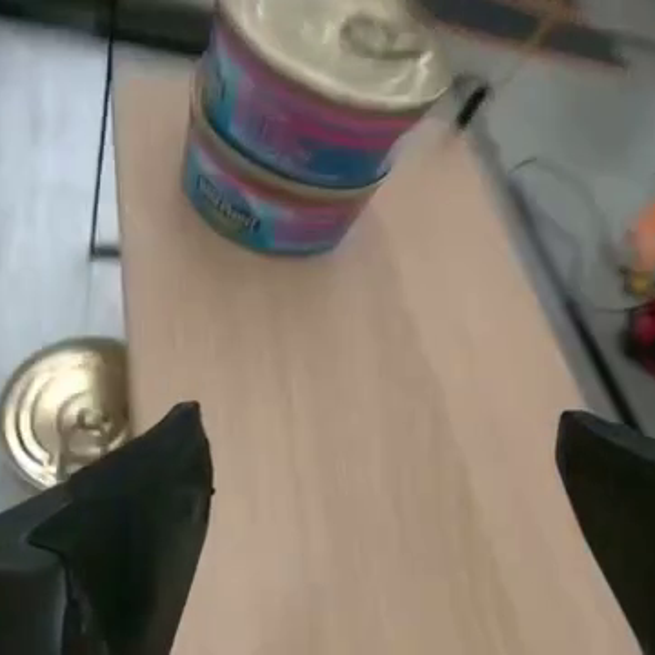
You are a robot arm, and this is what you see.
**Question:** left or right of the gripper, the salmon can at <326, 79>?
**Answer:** Left.

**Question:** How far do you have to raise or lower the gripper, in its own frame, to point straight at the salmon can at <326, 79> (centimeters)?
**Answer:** Up 6 centimeters.

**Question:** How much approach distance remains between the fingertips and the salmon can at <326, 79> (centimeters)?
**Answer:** 11 centimeters.

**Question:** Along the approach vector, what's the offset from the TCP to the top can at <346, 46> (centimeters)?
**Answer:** 12 centimeters.

